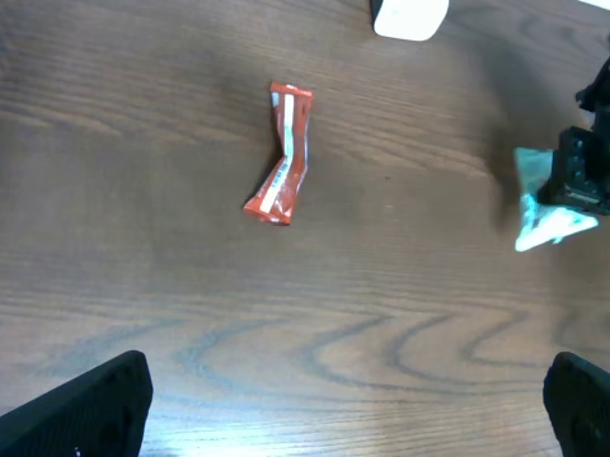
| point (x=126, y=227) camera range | 418mm |
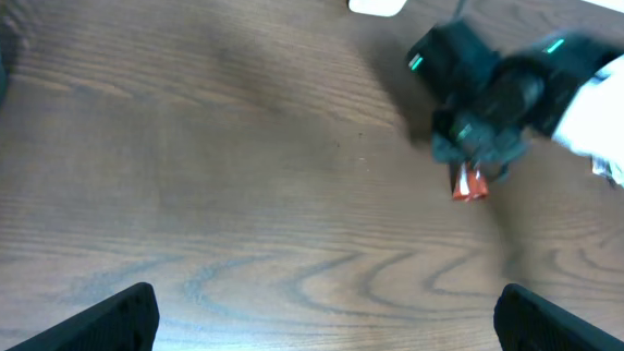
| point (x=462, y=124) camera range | 327mm |
